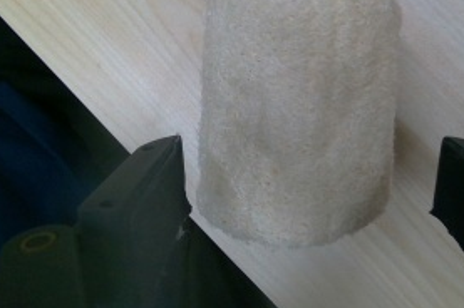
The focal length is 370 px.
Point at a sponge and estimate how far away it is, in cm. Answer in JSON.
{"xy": [300, 35], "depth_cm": 9.3}
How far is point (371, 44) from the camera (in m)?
0.10
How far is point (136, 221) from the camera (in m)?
0.07
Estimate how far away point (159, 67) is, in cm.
17.4
